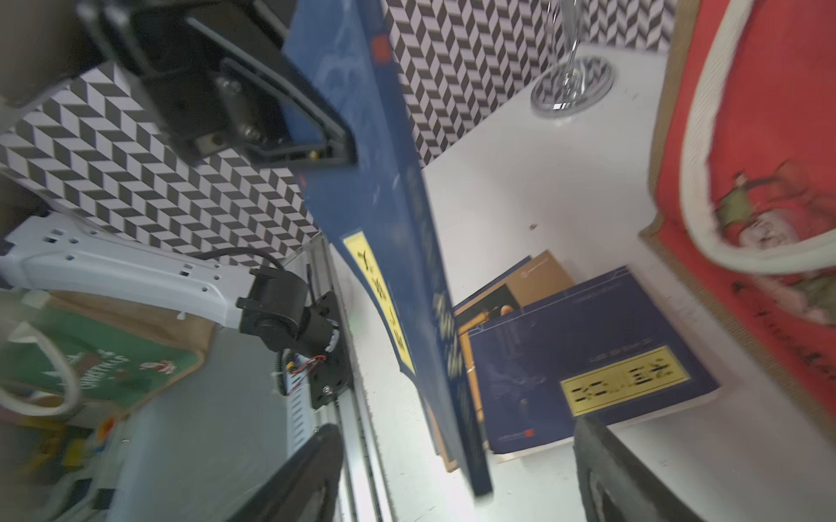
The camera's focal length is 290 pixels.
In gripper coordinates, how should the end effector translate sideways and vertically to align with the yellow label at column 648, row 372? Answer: 6.8 inches to the right, 3.4 inches down.
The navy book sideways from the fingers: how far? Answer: 5.4 inches to the right.
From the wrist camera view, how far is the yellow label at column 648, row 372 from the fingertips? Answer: Approx. 8.9 inches.
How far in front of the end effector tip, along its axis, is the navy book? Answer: Approx. 5.7 inches.
